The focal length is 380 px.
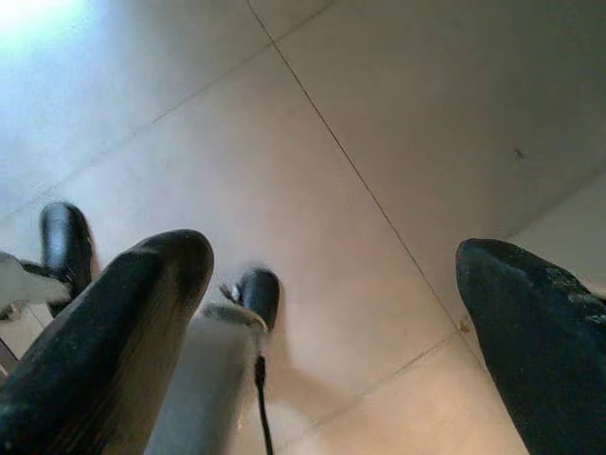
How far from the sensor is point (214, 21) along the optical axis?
0.590m

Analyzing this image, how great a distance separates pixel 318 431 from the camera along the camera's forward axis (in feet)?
2.120

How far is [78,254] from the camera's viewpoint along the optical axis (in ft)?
1.912

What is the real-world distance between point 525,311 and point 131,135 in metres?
0.630

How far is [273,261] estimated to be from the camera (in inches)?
24.52

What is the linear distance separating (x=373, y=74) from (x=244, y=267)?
36.9 centimetres

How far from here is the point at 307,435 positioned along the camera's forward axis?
0.647 m

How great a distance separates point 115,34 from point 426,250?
1.944ft

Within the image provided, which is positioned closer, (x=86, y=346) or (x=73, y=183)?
(x=86, y=346)

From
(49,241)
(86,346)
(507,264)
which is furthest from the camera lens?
(49,241)

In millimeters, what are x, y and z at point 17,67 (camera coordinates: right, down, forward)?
(-436, -237, 584)

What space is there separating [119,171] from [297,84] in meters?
0.310

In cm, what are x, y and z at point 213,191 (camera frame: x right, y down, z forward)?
(-14.2, -5.1, 60.9)

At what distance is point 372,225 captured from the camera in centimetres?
61.9

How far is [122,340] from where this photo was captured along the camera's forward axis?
0.190 ft

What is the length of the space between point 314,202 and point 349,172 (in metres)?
0.072

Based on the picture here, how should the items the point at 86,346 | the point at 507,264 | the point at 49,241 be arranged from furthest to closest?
the point at 49,241
the point at 507,264
the point at 86,346

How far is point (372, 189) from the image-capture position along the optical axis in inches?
24.12

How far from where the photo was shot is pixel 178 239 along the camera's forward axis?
0.286 ft

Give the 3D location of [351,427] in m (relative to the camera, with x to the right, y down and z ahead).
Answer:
(0.082, 0.344, 0.646)

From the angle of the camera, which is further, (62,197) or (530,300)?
(62,197)

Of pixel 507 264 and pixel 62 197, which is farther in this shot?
pixel 62 197

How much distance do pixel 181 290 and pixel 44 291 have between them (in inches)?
20.80
